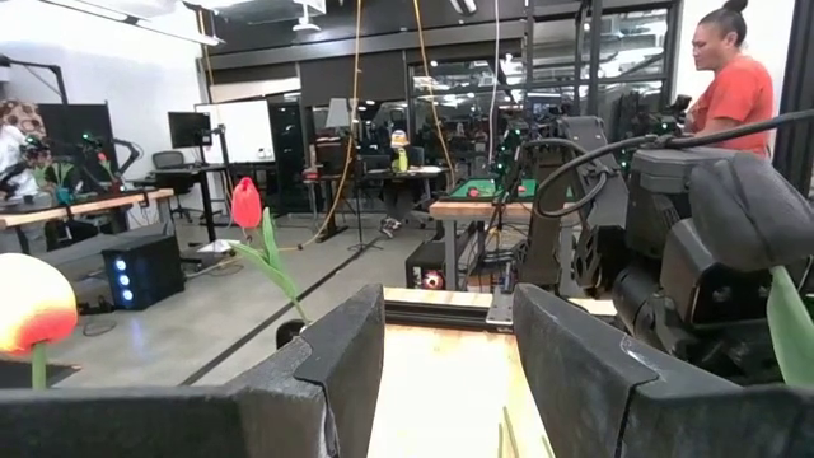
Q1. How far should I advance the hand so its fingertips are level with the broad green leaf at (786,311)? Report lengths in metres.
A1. The gripper's remaining advance to be level with the broad green leaf at (786,311) is 0.065 m.

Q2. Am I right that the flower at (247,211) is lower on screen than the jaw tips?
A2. No.

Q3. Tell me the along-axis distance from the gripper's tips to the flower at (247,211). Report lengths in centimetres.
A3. Depth-wise, along the approach, the flower at (247,211) lies in front of the fingers by 31.3 cm.

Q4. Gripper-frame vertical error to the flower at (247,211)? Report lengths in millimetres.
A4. The gripper's vertical error to the flower at (247,211), expressed in its own frame, is 70 mm down.

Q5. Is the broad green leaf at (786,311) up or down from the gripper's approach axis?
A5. For pointing at the broad green leaf at (786,311), the required vertical shift in the gripper frame is down.

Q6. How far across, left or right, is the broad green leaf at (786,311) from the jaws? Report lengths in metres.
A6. The left/right gap between the gripper fingers and the broad green leaf at (786,311) measures 0.159 m right.

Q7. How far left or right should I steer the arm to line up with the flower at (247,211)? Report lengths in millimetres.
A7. Taken left-right from the claw, the flower at (247,211) is located 182 mm left.

